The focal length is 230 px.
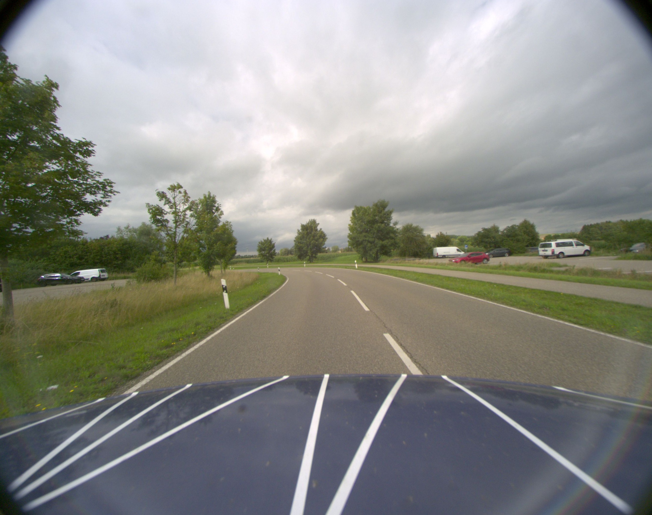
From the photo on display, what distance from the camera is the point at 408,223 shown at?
51005mm

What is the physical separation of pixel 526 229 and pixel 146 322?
210 feet

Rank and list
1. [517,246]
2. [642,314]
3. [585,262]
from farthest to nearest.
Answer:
[517,246], [585,262], [642,314]

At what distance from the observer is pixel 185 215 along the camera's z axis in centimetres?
1399

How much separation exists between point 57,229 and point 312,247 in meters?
50.1

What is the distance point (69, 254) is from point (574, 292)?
5826 cm

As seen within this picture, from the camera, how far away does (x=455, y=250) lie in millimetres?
52374

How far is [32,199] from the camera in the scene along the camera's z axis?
5.31 m

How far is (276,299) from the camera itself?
32.9 feet

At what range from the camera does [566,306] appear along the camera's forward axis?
7.44 m

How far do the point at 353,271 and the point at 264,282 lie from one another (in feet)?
28.4

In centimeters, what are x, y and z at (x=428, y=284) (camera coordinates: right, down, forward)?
(501, 123, 1138)

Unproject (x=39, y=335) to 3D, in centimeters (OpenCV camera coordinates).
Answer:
(-741, 194, 589)

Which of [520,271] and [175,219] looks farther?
[520,271]

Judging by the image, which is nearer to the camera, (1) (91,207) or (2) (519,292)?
(1) (91,207)

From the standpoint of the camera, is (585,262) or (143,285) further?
(585,262)

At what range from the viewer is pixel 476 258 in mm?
26073

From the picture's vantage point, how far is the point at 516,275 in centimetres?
1373

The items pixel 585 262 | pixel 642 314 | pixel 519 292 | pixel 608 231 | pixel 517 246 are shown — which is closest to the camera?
pixel 642 314

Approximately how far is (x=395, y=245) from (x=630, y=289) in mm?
31586

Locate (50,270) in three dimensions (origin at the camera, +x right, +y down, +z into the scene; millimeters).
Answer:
(-41271, 1515, 34096)

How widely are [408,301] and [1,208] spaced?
10.9m

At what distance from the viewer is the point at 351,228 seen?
43.2 metres
